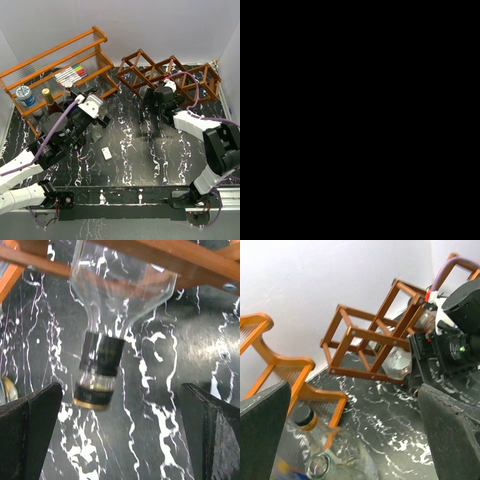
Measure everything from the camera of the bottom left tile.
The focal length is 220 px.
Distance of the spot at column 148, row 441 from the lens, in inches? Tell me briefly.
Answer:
8.8 inches, roughly.
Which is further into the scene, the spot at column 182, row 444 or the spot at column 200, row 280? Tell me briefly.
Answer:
The spot at column 182, row 444, I'd say.
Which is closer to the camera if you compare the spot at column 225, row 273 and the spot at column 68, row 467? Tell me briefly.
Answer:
That's the spot at column 225, row 273.
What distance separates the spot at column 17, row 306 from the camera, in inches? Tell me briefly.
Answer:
Roughly 12.3 inches from the viewpoint.
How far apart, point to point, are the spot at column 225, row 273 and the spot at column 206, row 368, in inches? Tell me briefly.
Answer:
Around 4.4 inches.
